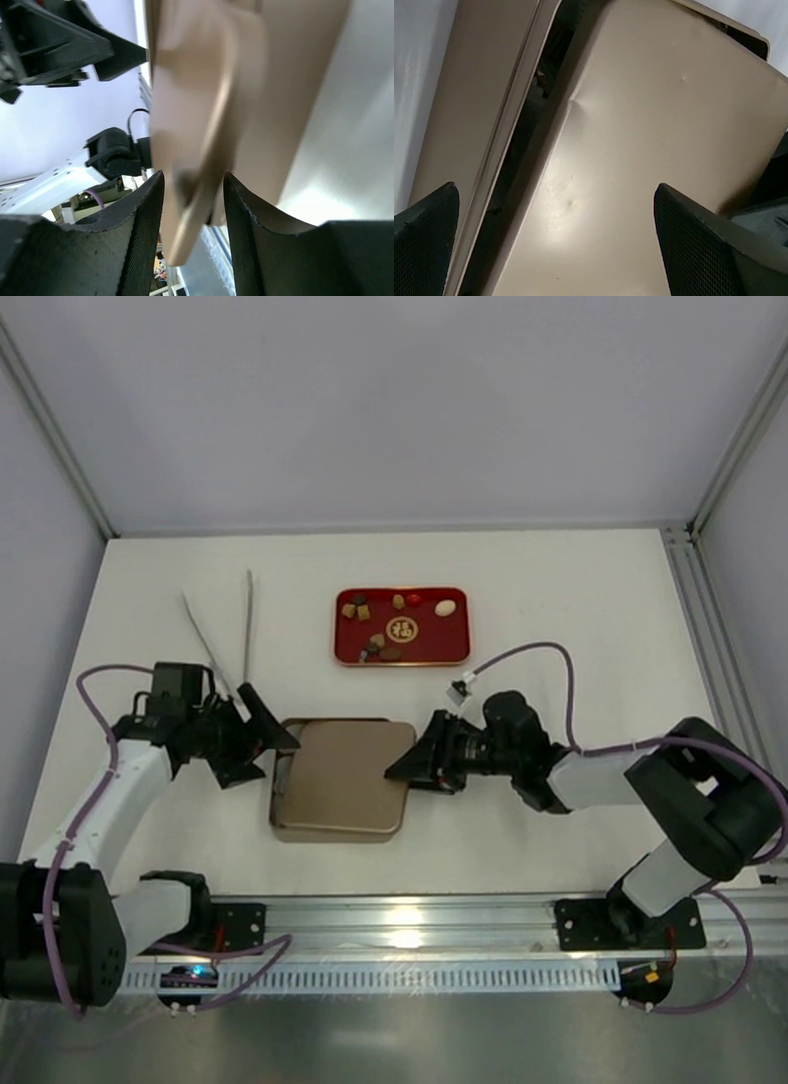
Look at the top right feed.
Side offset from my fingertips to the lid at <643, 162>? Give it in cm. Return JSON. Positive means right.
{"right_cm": 4.2}

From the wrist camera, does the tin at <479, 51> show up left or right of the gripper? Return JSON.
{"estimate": "left"}

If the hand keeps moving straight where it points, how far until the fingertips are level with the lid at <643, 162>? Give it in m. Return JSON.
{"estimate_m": 0.034}

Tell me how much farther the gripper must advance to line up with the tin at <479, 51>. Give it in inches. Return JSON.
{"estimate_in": 1.9}

